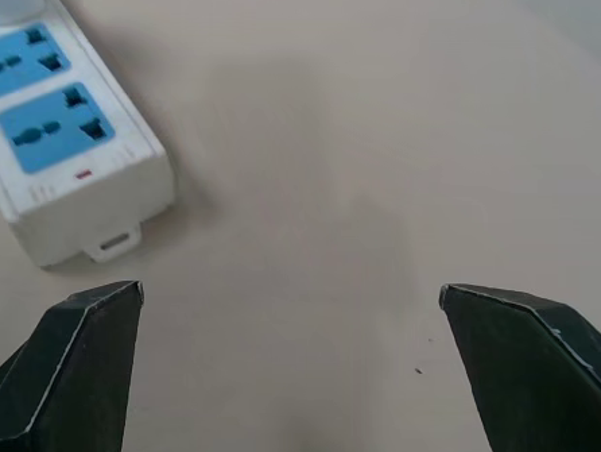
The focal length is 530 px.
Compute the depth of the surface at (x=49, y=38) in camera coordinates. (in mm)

205 mm.

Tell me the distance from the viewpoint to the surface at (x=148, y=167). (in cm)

18.1 cm.

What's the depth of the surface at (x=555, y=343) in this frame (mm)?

72 mm.

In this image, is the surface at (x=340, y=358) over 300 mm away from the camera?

No.

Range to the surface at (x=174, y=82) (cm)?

24.2 cm.

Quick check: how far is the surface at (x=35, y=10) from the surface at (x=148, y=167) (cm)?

9.4 cm.

